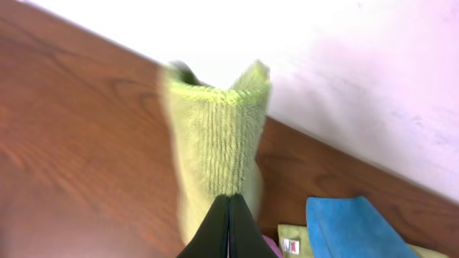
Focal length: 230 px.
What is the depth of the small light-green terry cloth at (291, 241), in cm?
42.9
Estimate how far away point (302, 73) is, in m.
0.46
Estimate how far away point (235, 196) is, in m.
0.09
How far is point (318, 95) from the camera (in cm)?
48.5
